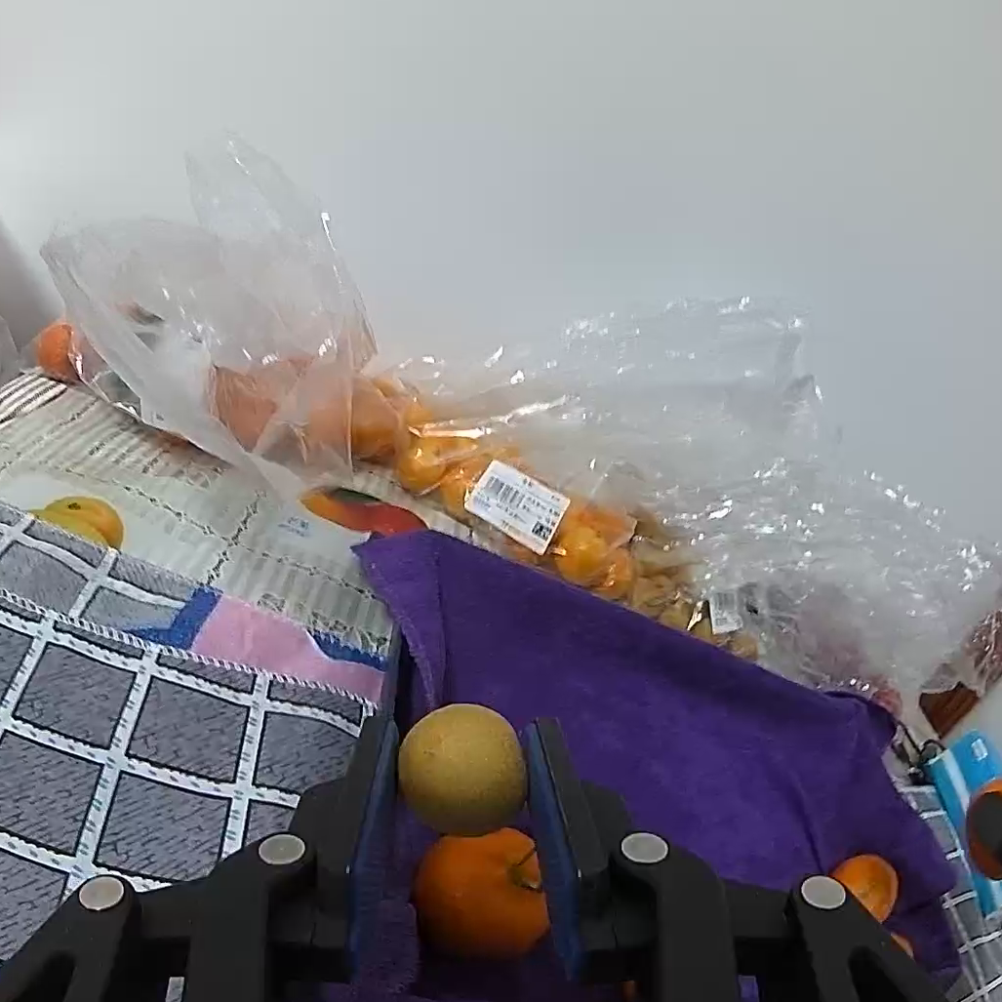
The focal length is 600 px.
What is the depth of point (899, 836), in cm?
26.8
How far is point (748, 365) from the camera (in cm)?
32.6
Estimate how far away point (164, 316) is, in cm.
19.5
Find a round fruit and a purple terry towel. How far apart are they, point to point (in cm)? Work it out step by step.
Round fruit: at (460, 757), depth ≈ 10.7 cm
Purple terry towel: at (753, 770), depth ≈ 29.9 cm
Difference across the image ≈ 18.1 cm
Depth difference = 29.9 − 10.7 = 19.2 cm
Straight-line distance = √(difference across the image² + depth difference²) = √(18.1² + 19.2²) = 26.4 cm
